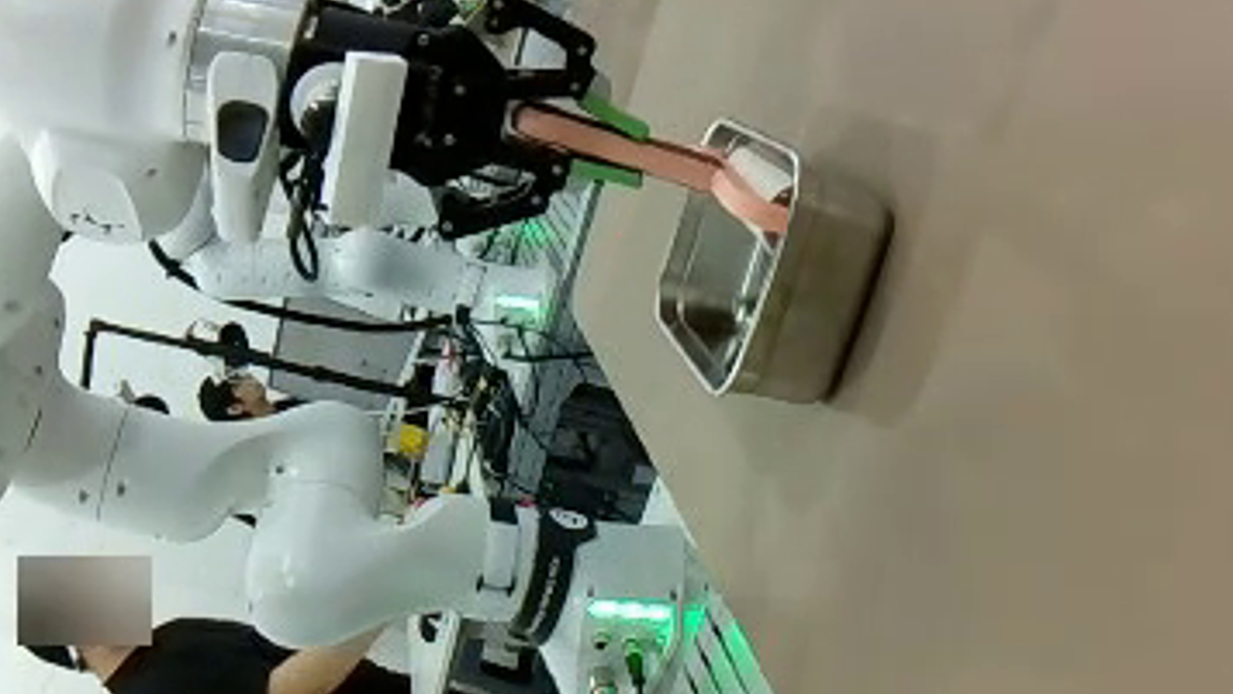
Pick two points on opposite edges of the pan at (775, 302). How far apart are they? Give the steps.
True size ≈ 11.7 cm
Edge pixels: (730, 394), (807, 162)
Apparent size = sqrt((807 - 730)^2 + (394 - 162)^2) = 244 px
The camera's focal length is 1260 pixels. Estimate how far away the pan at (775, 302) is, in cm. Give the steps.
Distance from the camera = focal length * true size / apparent size = 1260 * 11.7 / 244 = 60.4 cm
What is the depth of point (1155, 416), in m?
0.377
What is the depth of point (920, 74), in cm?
60.1
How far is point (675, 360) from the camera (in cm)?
88.9
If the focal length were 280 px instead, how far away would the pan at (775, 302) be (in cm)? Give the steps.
Distance from the camera = focal length * true size / apparent size = 280 * 11.7 / 244 = 13.4 cm
